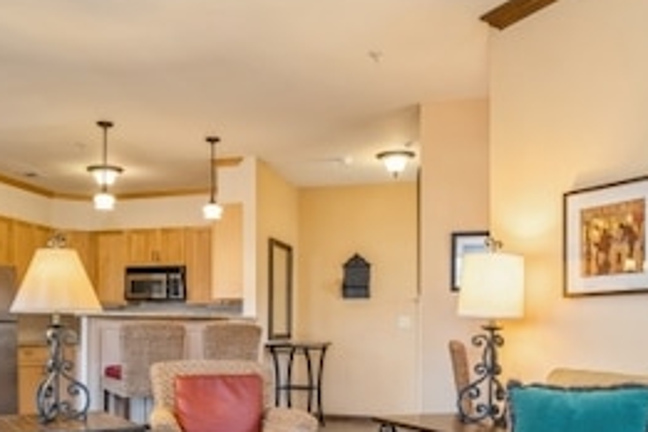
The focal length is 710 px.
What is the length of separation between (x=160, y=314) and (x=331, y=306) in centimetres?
200

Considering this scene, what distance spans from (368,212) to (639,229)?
16.2ft

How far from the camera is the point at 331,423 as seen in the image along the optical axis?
742 cm

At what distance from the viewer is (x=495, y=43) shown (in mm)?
4077

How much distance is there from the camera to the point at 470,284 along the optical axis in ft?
11.1

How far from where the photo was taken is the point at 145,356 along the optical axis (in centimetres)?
546

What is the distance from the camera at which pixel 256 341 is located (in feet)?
16.4

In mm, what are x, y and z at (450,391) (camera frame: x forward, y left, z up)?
(4661, -835, -1176)

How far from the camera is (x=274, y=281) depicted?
710 cm

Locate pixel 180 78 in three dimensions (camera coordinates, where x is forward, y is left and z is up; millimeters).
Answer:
(4750, 939, 854)

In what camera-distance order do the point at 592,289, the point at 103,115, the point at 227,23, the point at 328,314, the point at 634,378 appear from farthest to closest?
the point at 328,314, the point at 103,115, the point at 227,23, the point at 592,289, the point at 634,378

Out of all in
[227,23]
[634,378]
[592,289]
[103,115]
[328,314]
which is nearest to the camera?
[634,378]

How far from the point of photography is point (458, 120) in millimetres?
5180

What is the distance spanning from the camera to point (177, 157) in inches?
266

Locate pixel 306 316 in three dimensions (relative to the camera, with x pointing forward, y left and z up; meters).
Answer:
(8.04, 0.21, -1.17)

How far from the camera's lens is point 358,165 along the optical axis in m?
7.15

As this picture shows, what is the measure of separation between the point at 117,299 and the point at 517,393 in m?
6.13

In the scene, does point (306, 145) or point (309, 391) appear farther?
point (309, 391)

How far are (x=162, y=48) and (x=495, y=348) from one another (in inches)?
99.2

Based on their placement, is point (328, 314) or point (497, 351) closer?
point (497, 351)

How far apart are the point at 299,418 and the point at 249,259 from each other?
10.3ft

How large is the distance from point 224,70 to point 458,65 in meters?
1.44
